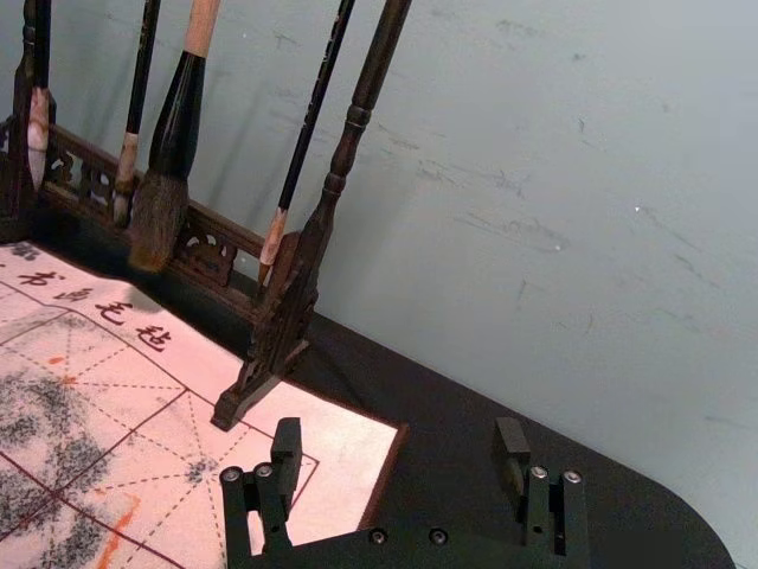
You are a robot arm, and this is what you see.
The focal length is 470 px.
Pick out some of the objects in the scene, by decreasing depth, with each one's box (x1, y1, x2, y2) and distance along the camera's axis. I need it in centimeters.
wooden brush stand: [0, 0, 411, 430]; 41.5 cm
calligraphy brush: [27, 0, 51, 191]; 32.2 cm
calligraphy brush: [114, 0, 161, 226]; 31.1 cm
calligraphy brush: [129, 0, 220, 273]; 28.8 cm
white calligraphy practice mat: [0, 243, 399, 569]; 24.9 cm

